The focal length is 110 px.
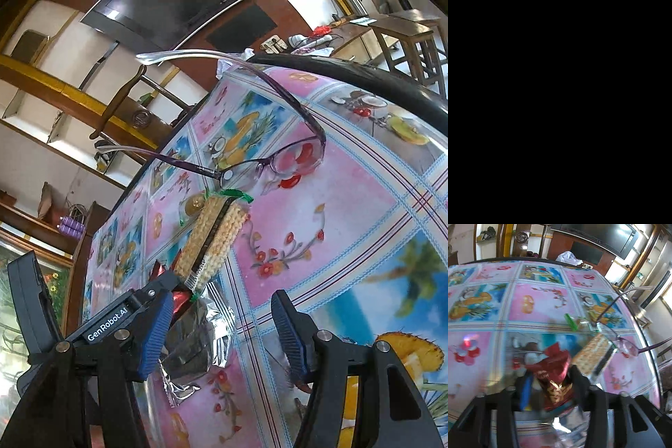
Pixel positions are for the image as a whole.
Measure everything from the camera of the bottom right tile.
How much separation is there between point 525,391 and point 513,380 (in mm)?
50

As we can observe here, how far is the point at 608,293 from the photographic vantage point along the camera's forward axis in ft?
0.99

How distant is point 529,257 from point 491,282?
26.0 centimetres

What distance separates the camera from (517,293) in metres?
0.20

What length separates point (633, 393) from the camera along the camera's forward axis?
0.497 feet

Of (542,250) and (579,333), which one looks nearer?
(579,333)

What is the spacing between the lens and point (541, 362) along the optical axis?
0.11 m

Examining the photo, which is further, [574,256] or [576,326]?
[574,256]

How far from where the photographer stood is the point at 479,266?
0.788ft

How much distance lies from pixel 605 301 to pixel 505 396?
12.36 inches

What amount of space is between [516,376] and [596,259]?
70.94 inches

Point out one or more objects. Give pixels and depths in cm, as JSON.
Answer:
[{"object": "dark red snack packet", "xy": [554, 379], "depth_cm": 9.4}, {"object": "small green wrapper", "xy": [570, 322], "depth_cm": 17.6}]

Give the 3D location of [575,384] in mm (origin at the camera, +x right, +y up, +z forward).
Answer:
(14, -42, 84)

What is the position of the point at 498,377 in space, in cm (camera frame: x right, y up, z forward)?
(-7.6, -5.2, 10.8)

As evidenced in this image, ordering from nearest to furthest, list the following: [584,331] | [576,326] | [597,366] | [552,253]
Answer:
1. [597,366]
2. [576,326]
3. [584,331]
4. [552,253]

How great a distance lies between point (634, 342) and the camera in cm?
21.7

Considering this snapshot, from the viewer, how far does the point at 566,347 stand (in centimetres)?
16.4

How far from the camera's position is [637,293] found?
1.82 m
